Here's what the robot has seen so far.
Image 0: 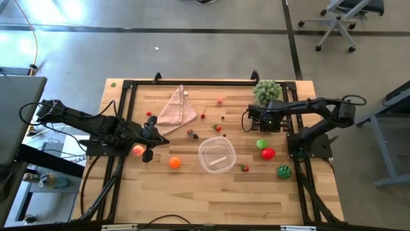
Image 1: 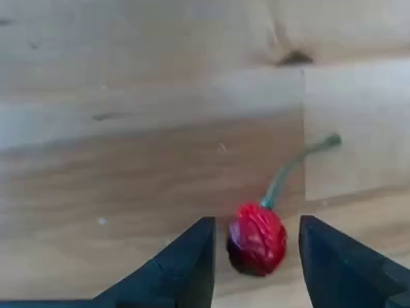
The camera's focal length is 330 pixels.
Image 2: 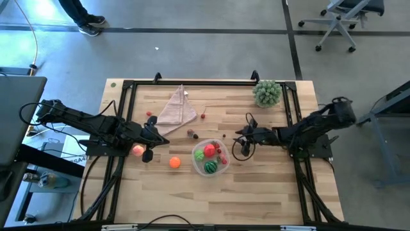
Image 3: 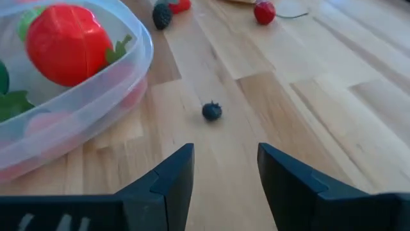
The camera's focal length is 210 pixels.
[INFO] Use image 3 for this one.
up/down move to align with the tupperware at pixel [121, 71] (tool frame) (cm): up: 4
